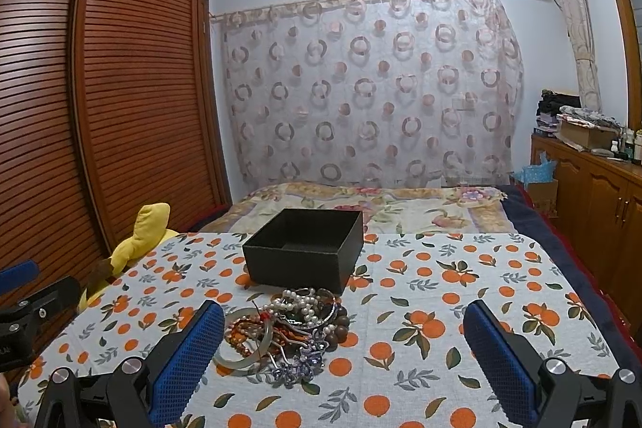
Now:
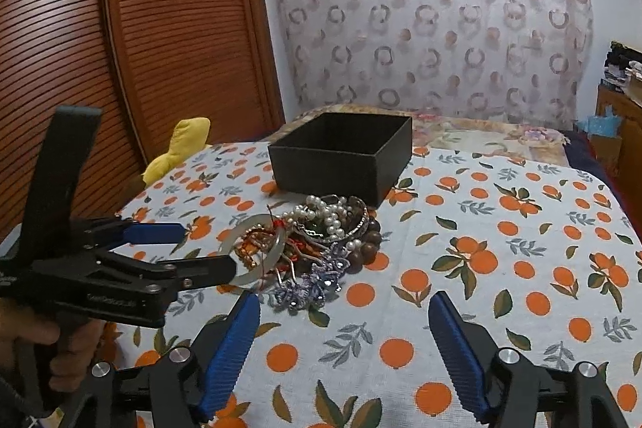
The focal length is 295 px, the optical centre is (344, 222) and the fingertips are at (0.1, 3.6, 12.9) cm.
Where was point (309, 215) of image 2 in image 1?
[288, 307]
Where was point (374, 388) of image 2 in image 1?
out of view
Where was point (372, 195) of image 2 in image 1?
[336, 284]
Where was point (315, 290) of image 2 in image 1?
[305, 367]
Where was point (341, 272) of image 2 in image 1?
[323, 351]
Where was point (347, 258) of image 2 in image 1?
[326, 340]
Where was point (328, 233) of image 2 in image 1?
[305, 321]
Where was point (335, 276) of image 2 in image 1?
[319, 355]
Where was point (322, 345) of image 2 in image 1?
[318, 408]
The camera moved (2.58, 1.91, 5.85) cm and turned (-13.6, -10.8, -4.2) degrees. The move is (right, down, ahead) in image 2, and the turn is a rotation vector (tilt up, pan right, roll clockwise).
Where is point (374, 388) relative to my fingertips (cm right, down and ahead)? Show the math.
In image 1: out of view, so can't triangulate
Depth by eye ≈ 15.0 cm
Right of the camera ≈ 1.7 cm
Down from the camera ≈ 9.5 cm
Offset = (right, down, depth) − fingertips = (1.7, 9.5, 15.0) − (0.1, 3.6, 12.9) = (1.6, 5.9, 2.1) cm
If I closed now, would that point be between the fingertips? no
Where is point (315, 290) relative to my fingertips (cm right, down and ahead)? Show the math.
In image 1: (305, 367)
Lens distortion: too large to triangulate
Depth by eye ≈ 20.4 cm
Right of the camera = (x − centre x) × depth / focal length = (315 − 344) × 20.4 / 295 = -2.0 cm
Down from the camera = (y − centre y) × depth / focal length = (290 − 222) × 20.4 / 295 = 4.7 cm
Offset = (right, down, depth) − fingertips = (-2.0, 4.7, 20.4) − (0.1, 3.6, 12.9) = (-2.1, 1.1, 7.5) cm
If I closed now, would that point be between the fingertips? no
